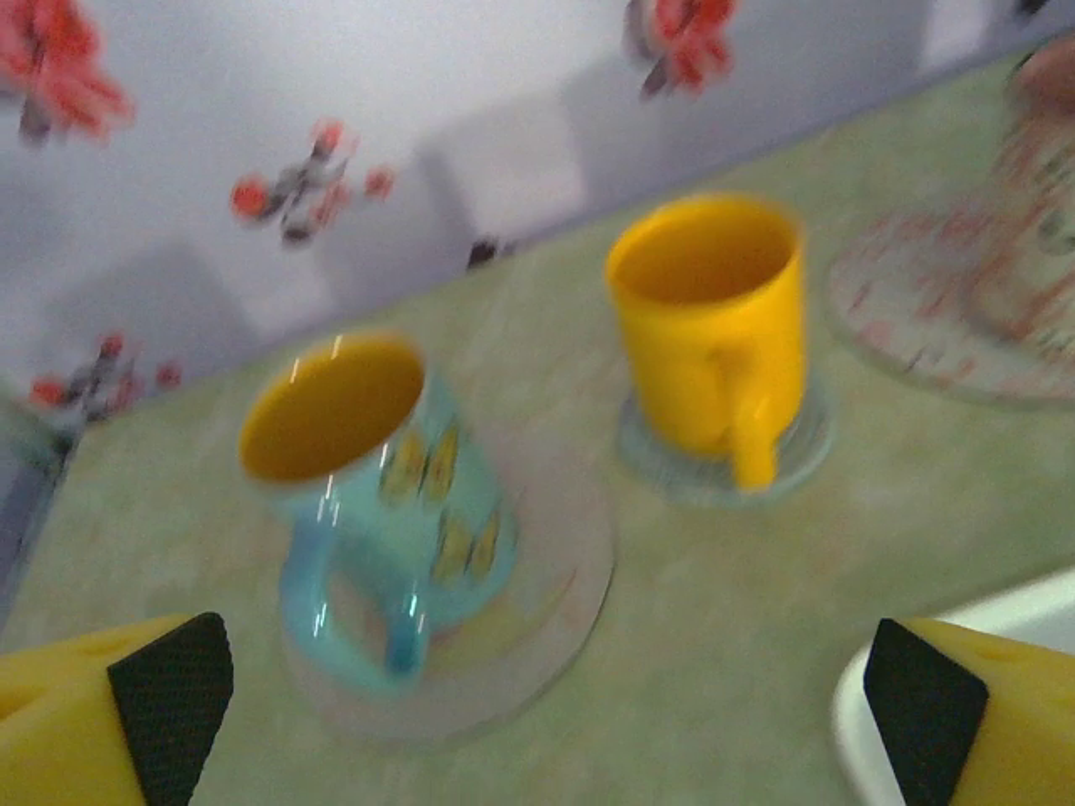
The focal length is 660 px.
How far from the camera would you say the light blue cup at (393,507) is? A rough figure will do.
About 9 in.
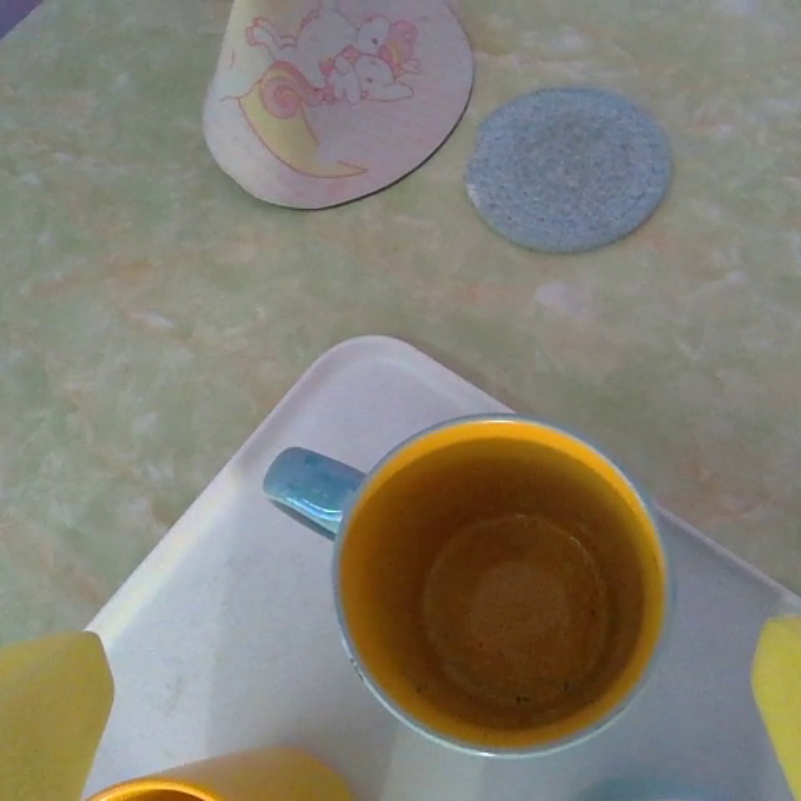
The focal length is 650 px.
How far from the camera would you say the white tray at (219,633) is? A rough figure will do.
About 11 in.
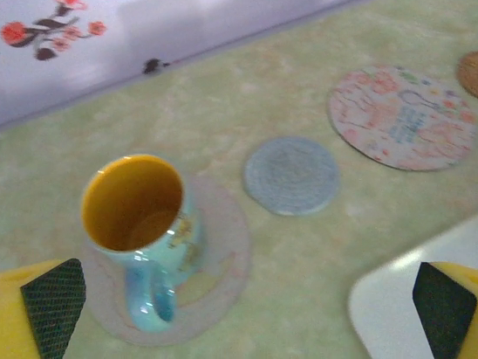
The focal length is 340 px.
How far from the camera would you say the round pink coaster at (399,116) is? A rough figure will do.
About 17 in.
